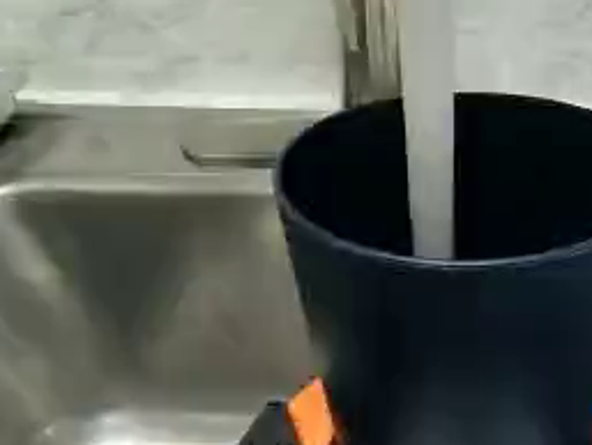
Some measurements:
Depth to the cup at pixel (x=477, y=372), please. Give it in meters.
0.08 m
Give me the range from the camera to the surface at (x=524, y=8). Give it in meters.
0.36 m
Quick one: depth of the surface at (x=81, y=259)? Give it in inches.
15 in
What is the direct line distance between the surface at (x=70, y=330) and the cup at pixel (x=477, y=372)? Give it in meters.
0.38 m
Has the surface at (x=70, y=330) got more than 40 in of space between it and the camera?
no
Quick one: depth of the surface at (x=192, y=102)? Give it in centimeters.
45 cm
